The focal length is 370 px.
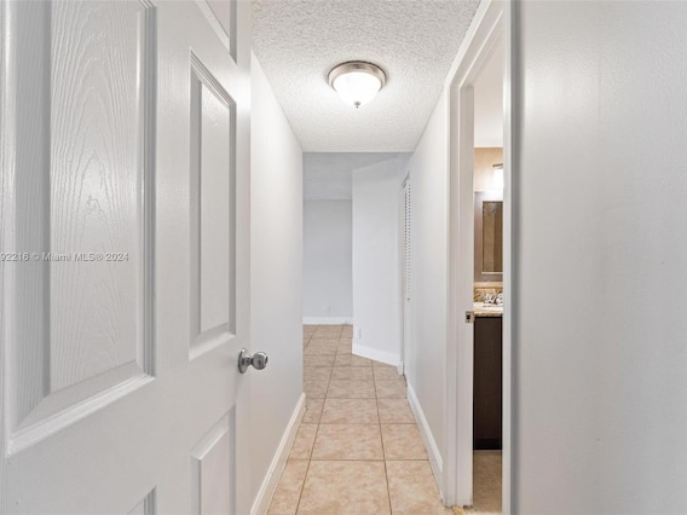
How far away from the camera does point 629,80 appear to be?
0.59 meters

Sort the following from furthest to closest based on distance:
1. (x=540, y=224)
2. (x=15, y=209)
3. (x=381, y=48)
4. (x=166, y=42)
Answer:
1. (x=381, y=48)
2. (x=540, y=224)
3. (x=166, y=42)
4. (x=15, y=209)

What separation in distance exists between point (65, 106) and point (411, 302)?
3.00 meters

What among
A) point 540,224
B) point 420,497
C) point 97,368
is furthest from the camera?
point 420,497

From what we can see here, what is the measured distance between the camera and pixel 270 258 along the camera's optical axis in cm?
205

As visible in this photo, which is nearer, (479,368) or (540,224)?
(540,224)

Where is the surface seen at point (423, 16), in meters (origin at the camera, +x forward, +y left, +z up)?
(1.40, -0.31, 0.92)

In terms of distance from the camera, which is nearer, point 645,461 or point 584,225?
point 645,461

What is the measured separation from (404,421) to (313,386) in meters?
1.16

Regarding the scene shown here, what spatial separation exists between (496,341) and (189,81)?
230 cm

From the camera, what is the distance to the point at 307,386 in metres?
3.76

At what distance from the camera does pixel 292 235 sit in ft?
8.90

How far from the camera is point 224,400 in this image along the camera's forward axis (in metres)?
0.91

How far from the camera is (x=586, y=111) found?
2.35 ft

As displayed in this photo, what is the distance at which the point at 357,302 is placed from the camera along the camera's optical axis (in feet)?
16.4

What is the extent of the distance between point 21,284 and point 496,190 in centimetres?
328

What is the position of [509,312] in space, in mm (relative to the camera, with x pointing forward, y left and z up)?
(1071, -490, -162)

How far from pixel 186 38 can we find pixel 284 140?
5.70 ft

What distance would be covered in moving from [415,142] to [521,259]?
218cm

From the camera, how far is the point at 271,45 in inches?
64.3

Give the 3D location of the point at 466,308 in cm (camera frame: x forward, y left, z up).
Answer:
(188, -63, -26)

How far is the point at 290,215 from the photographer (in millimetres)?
2673

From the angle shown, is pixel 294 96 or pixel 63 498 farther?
pixel 294 96
